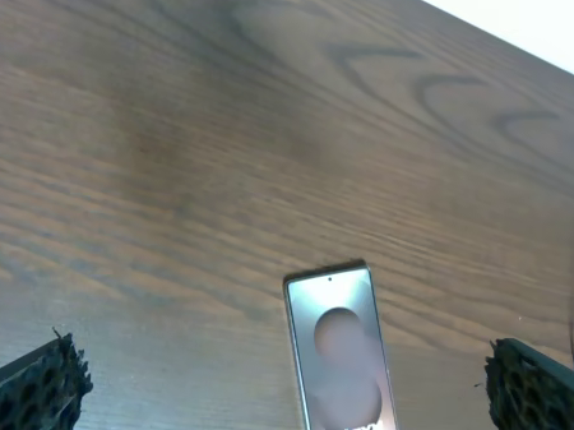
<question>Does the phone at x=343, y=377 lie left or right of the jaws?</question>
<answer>It's right for the phone at x=343, y=377.</answer>
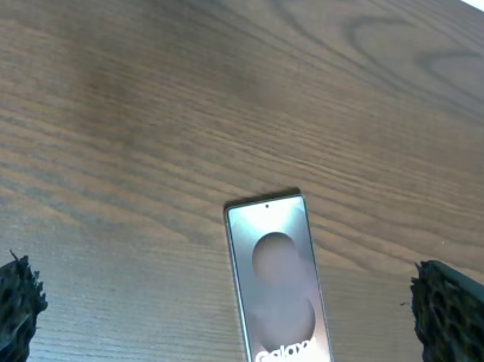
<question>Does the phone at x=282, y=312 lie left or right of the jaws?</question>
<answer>It's right for the phone at x=282, y=312.</answer>
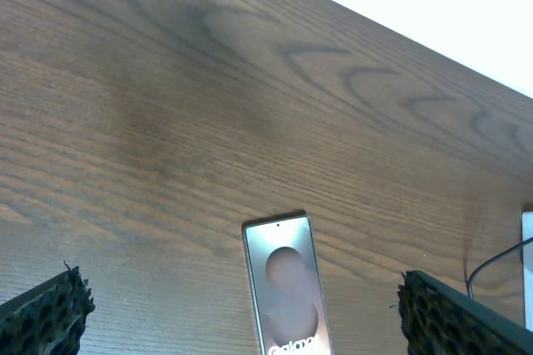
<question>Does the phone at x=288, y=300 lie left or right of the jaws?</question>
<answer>It's right for the phone at x=288, y=300.</answer>
